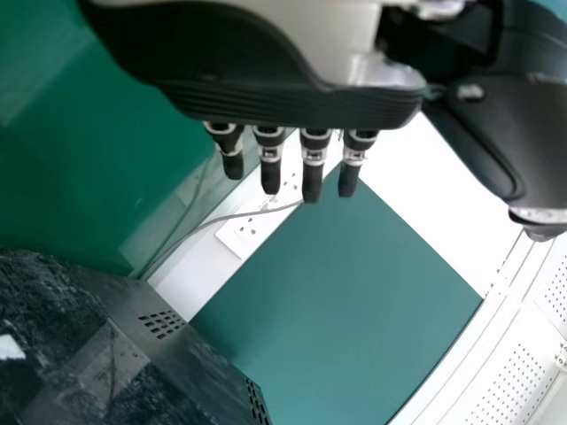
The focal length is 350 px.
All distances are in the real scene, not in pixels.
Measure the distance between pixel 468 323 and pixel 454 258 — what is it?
0.523 feet

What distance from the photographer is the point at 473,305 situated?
729 mm

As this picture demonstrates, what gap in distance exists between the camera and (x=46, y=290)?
0.620ft

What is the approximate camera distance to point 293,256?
0.684 m

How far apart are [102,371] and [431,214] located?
28.19 inches

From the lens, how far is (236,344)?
0.643 metres

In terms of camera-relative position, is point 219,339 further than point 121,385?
Yes

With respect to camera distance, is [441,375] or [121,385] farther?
[441,375]

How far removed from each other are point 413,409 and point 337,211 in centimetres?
48.4

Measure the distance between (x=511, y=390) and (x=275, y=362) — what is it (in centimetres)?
62.5

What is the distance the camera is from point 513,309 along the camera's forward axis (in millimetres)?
735

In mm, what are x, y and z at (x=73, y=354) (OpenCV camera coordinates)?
(-123, 86, 162)

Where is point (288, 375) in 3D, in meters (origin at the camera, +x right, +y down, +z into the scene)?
(-0.006, 0.348, 0.649)

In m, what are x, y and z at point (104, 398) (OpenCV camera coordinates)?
(-0.099, 0.105, 0.152)

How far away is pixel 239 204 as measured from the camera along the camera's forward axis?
67.3 cm

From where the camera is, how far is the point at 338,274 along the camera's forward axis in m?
0.694

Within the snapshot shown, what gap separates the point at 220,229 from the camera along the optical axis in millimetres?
656

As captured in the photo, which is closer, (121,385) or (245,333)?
(121,385)

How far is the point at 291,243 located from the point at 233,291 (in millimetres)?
149

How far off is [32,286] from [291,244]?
0.537 meters

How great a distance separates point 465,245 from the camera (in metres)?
0.746
